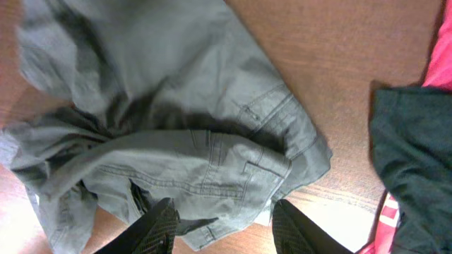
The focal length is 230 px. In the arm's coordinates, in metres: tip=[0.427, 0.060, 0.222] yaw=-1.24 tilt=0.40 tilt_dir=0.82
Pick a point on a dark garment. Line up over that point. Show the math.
Dark garment: at (412, 121)
Where the gripper would land: (251, 149)
Offset right in the picture ≈ 0.182 m
Offset up in the picture ≈ 0.029 m
Picture right, in the arm's axes = (cos(yaw), sin(yaw)) = (cos(-1.24), sin(-1.24)) = (0.325, -0.946)
Picture up, in the arm's axes = (-sin(yaw), cos(yaw)) = (0.946, 0.325)
Move = offset right * picture right + offset up * picture up = 0.182 * (0.325, -0.946) + 0.029 * (0.946, 0.325) = (0.087, -0.163) m
Target = tip + move = (0.427, 0.060) + (0.087, -0.163) = (0.514, -0.103) m
Length of the move = sqrt(0.087^2 + (-0.163)^2) = 0.185 m
Already lined up (within 0.02 m)? 0.185 >= 0.02, so no
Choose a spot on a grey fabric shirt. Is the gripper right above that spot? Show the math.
Grey fabric shirt: at (160, 68)
Where the gripper would land: (251, 149)
Offset right in the picture ≈ -0.132 m
Offset up in the picture ≈ 0.097 m
Picture right, in the arm's axes = (cos(yaw), sin(yaw)) = (cos(-1.24), sin(-1.24)) = (0.325, -0.946)
Picture up, in the arm's axes = (-sin(yaw), cos(yaw)) = (0.946, 0.325)
Move = offset right * picture right + offset up * picture up = -0.132 * (0.325, -0.946) + 0.097 * (0.946, 0.325) = (0.049, 0.156) m
Target = tip + move = (0.427, 0.060) + (0.049, 0.156) = (0.476, 0.216) m
Length of the move = sqrt(0.049^2 + 0.156^2) = 0.164 m
Lined up (within 0.02 m)? 0.164 >= 0.02, so no
